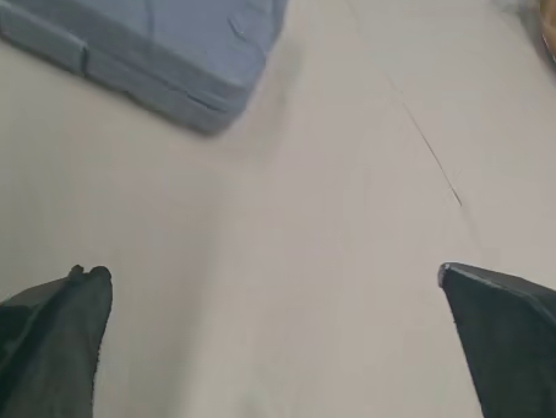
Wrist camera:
Q1. Tell me if point 259,34 is nearer to the camera than 30 centimeters. True or false?
A1. True

Q2. How much is the distance from point 184,86 to point 244,163? Round it. Tell me briefly.
A2. Somewhere around 5 centimeters.

Q3. Between point 211,124 and point 259,34, how far is it? Round it. Tell me briefly.
A3. Just about 5 centimeters.

